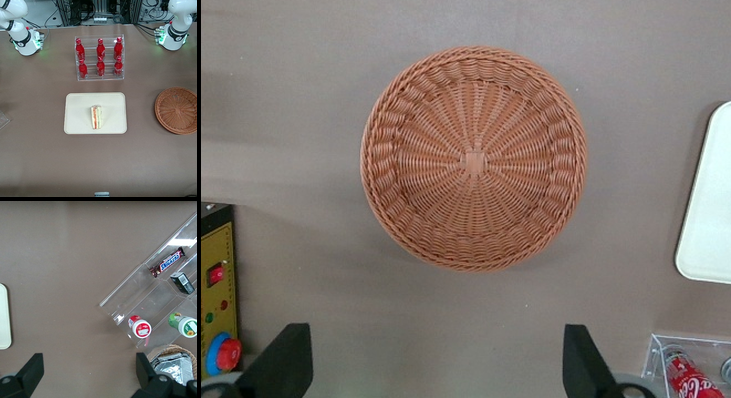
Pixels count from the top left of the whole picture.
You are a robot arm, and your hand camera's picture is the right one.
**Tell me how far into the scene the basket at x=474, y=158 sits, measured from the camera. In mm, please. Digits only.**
597

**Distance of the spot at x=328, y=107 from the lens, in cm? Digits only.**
59.6

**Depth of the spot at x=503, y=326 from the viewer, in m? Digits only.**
0.674

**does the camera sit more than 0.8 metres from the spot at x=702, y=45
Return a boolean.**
false

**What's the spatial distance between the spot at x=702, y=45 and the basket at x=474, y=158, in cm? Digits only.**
34.2

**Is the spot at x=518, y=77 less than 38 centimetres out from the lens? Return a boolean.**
false

